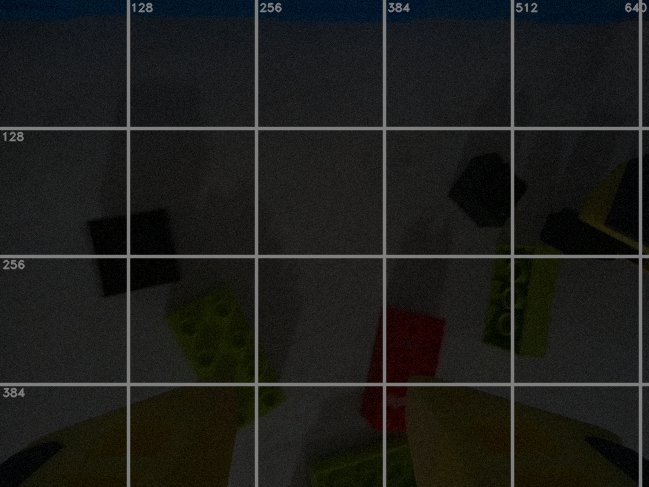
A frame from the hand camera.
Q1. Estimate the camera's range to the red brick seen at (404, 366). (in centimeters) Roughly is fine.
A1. about 21 centimetres

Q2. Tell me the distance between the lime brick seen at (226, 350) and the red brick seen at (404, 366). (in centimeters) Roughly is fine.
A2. about 9 centimetres

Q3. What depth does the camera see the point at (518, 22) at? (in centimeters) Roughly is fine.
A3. about 26 centimetres

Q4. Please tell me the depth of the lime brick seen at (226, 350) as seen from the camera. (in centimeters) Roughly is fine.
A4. about 19 centimetres

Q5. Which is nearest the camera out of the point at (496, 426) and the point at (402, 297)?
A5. the point at (496, 426)

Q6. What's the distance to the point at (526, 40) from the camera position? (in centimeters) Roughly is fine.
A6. about 27 centimetres

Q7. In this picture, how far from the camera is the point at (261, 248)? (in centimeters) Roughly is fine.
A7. about 21 centimetres

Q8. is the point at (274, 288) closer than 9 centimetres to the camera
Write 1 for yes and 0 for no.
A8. 0

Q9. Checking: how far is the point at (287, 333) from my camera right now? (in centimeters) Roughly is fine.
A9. about 22 centimetres

